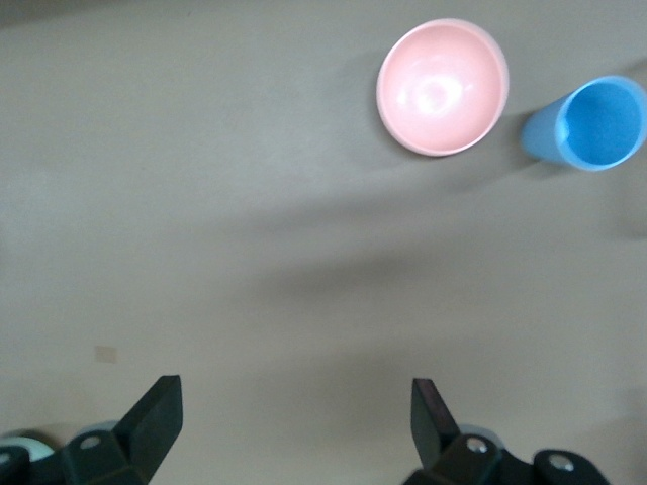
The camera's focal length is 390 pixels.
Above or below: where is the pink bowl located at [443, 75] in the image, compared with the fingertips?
In the image, the pink bowl located at [443, 75] is above the fingertips.
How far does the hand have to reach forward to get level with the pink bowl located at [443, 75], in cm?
Close to 30.7 centimetres.
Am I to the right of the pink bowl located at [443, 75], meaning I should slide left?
no
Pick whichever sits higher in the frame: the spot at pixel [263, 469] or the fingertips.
In the frame, the fingertips appear higher than the spot at pixel [263, 469].
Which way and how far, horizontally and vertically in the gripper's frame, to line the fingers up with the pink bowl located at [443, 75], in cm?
The gripper should go 14.8 centimetres to the right and 21.9 centimetres up.
